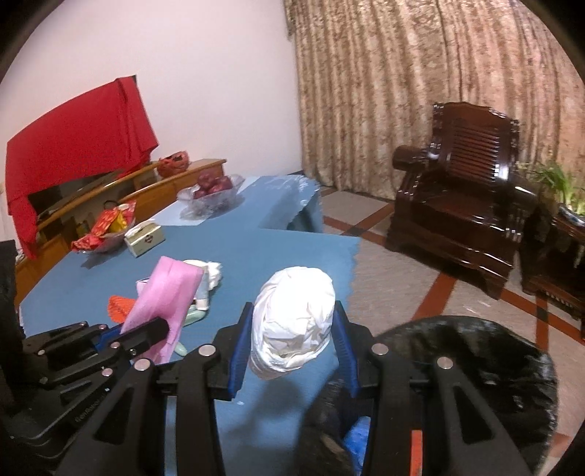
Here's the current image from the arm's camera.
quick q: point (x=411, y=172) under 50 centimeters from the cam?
No.

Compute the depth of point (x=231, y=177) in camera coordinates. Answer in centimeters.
82.8 centimeters.

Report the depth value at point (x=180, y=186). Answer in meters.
1.353 meters.

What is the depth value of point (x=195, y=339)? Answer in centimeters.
31.5 centimeters.

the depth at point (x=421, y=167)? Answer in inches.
41.4 inches.

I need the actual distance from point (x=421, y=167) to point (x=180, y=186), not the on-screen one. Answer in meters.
1.512 meters.

